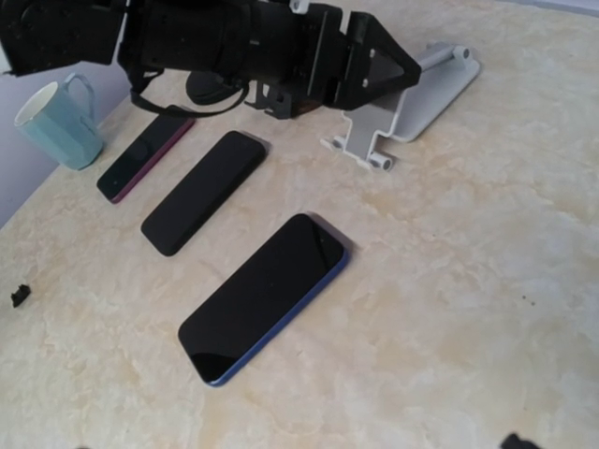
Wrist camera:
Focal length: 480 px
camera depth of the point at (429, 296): 31.1 cm
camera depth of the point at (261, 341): 34.3 cm
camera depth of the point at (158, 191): 52.6 cm
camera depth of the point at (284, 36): 30.4 cm
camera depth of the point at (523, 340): 26.6 cm
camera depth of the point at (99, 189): 58.0 cm
